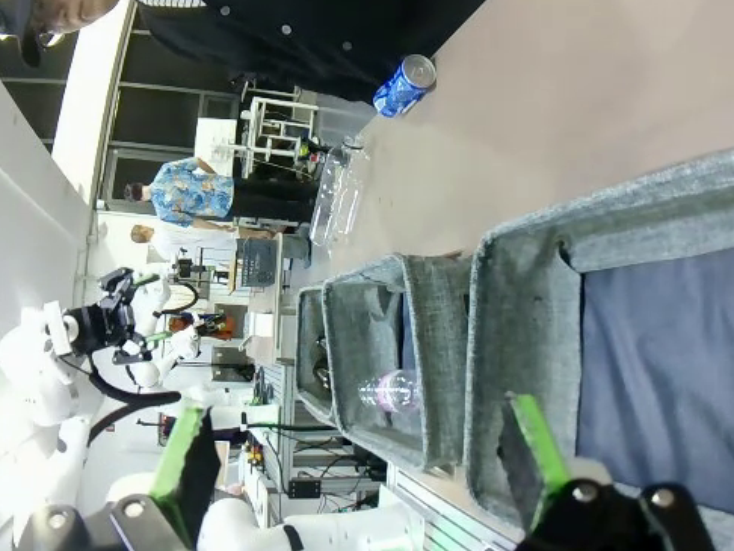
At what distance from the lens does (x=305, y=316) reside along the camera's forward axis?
3.655ft

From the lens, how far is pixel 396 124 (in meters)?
0.87

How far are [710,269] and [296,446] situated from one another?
248.6cm

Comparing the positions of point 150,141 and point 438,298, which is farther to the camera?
point 150,141

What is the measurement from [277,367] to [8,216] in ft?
8.17

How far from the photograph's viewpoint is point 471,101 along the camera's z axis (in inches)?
24.76

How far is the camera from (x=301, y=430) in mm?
2429

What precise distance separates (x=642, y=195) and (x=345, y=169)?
3.020 ft

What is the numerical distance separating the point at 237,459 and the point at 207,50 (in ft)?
9.15

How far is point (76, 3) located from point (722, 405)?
2.952 ft

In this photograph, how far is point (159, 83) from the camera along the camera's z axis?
523.6cm

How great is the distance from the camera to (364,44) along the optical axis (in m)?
0.84

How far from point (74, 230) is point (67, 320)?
5.09 metres

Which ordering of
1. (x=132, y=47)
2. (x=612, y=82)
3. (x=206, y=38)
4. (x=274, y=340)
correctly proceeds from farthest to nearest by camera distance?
1. (x=132, y=47)
2. (x=274, y=340)
3. (x=206, y=38)
4. (x=612, y=82)

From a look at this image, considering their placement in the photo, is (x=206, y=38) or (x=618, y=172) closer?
(x=618, y=172)

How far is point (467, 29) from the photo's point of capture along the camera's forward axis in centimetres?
63.8

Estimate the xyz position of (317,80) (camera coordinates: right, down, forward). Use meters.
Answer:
(-0.089, -0.359, 0.954)

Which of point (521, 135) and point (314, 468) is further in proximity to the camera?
point (314, 468)

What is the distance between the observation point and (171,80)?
5253mm

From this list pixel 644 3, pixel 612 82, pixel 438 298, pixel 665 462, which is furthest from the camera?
pixel 438 298

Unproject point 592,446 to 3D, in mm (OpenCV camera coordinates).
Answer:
(179, 136, 392)

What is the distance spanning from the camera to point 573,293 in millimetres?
425

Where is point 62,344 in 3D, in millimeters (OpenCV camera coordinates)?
(-451, 107, 717)
